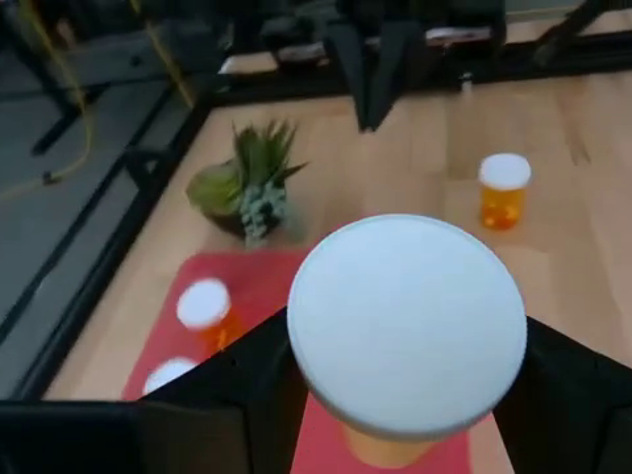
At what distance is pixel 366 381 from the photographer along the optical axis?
0.076 metres

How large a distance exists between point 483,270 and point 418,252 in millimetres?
14

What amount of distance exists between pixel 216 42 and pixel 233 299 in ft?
8.189

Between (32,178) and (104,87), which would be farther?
(104,87)

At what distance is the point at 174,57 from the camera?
100.89 inches

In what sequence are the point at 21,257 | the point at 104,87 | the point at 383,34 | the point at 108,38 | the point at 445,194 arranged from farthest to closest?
the point at 108,38
the point at 104,87
the point at 21,257
the point at 445,194
the point at 383,34

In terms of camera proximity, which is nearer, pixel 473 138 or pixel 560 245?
pixel 560 245

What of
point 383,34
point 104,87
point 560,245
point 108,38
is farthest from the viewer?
point 108,38

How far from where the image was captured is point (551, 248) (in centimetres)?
39.8

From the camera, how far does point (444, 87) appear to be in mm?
610

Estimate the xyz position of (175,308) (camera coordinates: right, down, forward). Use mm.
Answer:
(-146, 75, 455)

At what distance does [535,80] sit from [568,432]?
627mm

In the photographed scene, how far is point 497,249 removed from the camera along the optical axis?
41.1cm

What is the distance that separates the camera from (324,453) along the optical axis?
32.7 cm

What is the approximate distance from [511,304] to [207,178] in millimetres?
414

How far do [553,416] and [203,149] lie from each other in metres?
0.631

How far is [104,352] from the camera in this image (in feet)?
1.447

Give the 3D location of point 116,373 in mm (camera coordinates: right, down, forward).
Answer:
(-193, 132, 422)

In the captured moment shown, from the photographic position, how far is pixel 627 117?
48.6cm

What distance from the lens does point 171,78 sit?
2.475 m

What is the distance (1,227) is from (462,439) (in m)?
2.162

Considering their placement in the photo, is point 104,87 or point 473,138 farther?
point 104,87

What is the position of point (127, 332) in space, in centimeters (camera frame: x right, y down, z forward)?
(-19.5, 9.9, 45.1)
